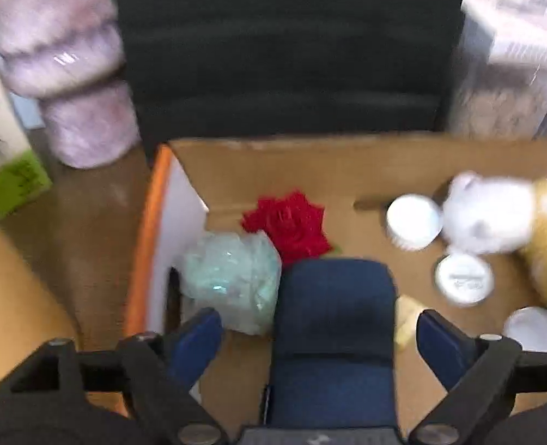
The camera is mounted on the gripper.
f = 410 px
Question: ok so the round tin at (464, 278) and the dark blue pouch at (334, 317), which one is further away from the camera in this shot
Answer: the round tin

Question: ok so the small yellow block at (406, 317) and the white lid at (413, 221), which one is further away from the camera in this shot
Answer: the white lid

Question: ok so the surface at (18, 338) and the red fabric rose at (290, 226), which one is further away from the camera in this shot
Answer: the red fabric rose at (290, 226)

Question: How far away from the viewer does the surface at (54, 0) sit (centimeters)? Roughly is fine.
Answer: about 22 centimeters

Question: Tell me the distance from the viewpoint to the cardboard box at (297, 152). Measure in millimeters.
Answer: about 270 millimeters

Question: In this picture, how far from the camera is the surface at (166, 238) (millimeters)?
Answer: about 227 millimeters

